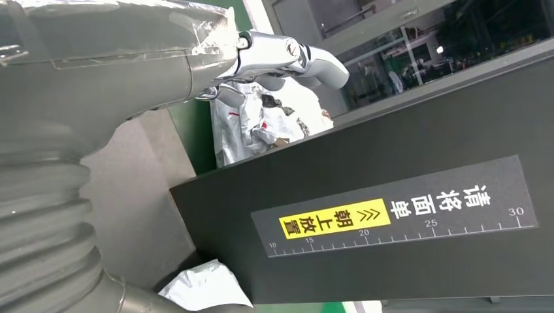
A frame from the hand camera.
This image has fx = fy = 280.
I want to know how far the spot at pixel (249, 298) is from the camera. Answer: 28 centimeters
